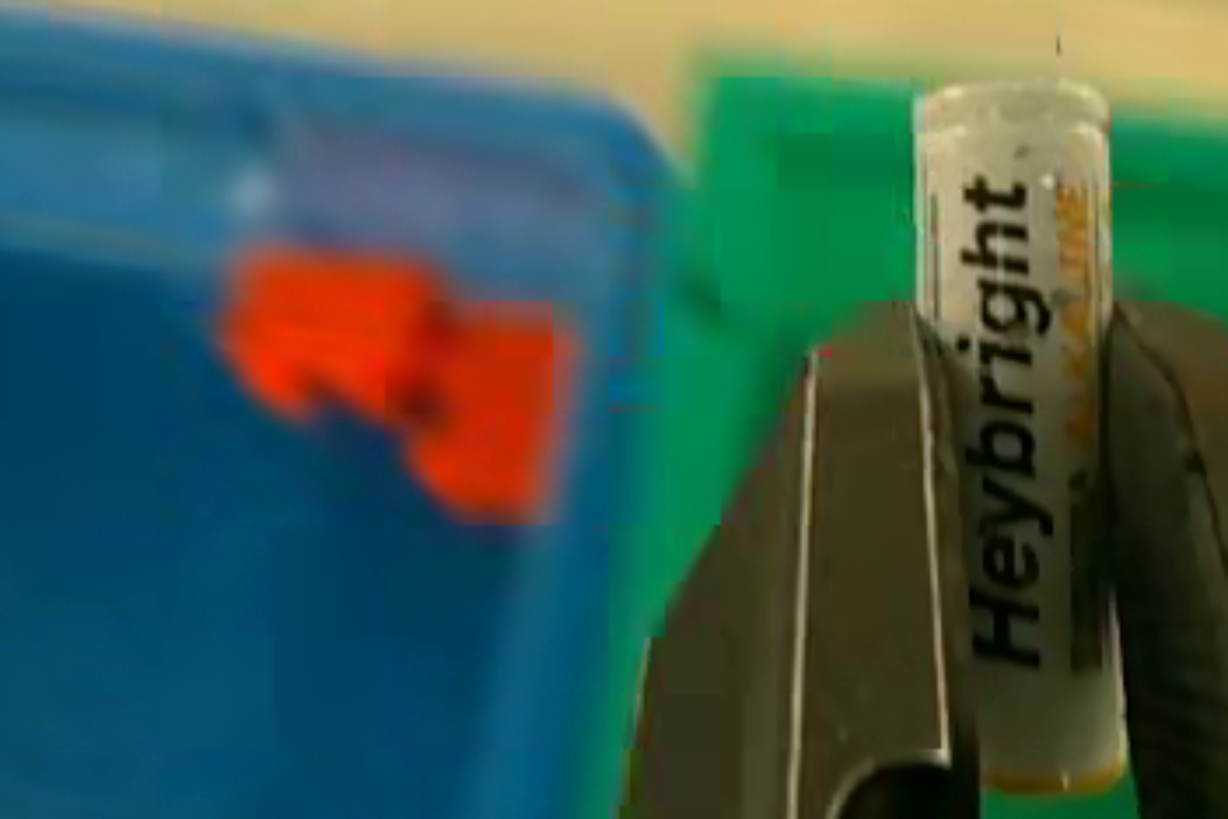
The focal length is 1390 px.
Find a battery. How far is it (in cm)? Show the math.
Pixel: (1016, 418)
Endpoints: (1009, 82), (1028, 788)
Size in the image = sqrt((1028 - 1009)**2 + (788 - 82)**2) = 706 px
True size ~ 4.5 cm
Depth = focal length * true size / size in the image = 1390 * 4.5 / 706 = 8.9 cm
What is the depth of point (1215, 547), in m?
0.065
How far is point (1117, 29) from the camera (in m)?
0.277
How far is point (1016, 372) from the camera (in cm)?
8.7
